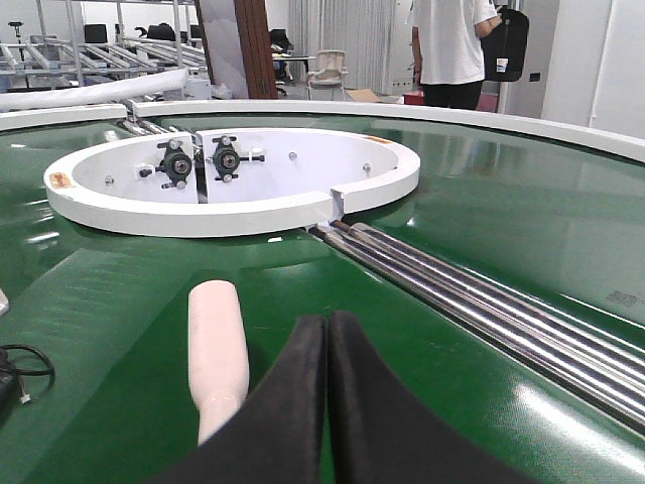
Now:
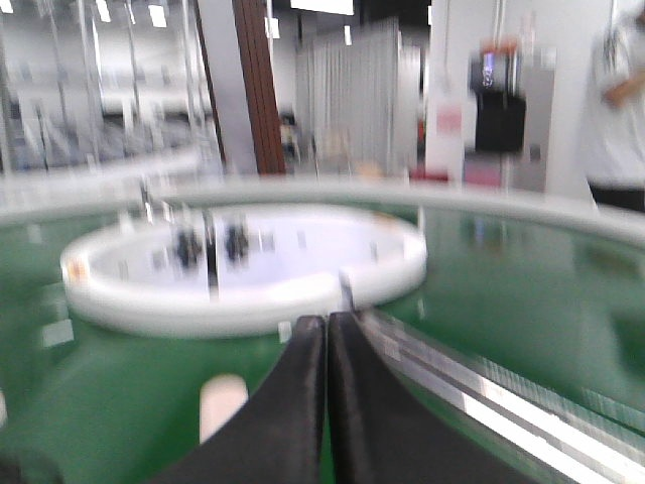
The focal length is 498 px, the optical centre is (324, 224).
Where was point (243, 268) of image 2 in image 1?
[233, 186]
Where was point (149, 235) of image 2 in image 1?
[136, 148]
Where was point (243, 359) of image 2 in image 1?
[233, 264]
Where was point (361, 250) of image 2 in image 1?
[353, 169]
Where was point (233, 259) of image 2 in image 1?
[222, 176]
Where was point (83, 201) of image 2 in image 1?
[66, 115]
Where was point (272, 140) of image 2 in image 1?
[263, 58]
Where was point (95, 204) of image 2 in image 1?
[78, 118]
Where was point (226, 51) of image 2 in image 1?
out of view
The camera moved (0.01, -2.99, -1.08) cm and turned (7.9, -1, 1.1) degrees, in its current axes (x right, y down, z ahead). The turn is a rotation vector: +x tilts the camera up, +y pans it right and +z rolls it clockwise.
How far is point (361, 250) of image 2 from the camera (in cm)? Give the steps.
Same point in image 1: (353, 169)
Lens distortion: small
With the camera's turn undone = (353, 169) rotated by (-7.9, 1, -1.1) degrees = (361, 237)
Parallax in y = 237 - 250 = -13 px
Pixels from centre = 237 - 224 = 13 px
Depth = (focal length × move down - pixels from centre × move ahead) / parallax = (498 × (-2.99) - 13 × (-1.08)) / (-13) = (-1489.02 - (-14.04)) / (-13) = -1474.98 / (-13) = 113.5 cm
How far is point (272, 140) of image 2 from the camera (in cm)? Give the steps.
Same point in image 1: (263, 58)
Lens distortion: small
With the camera's turn undone = (263, 58) rotated by (-7.9, 1, -1.1) degrees = (271, 133)
Parallax in y = 133 - 140 = -7 px, too small to triangulate
Depth ≈ 216.5 cm
